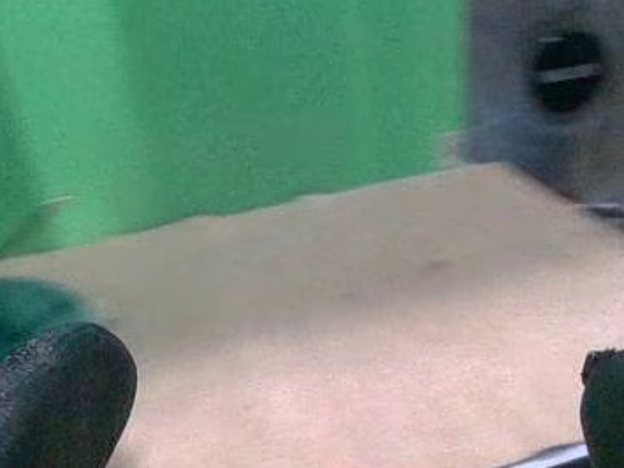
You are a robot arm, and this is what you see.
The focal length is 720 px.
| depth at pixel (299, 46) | 0.53 metres |
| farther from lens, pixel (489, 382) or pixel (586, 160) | pixel (586, 160) |
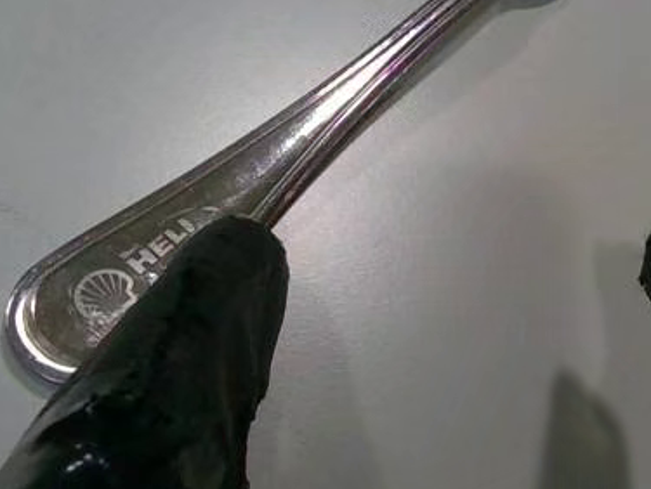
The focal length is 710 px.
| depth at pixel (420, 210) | 0.13 metres |
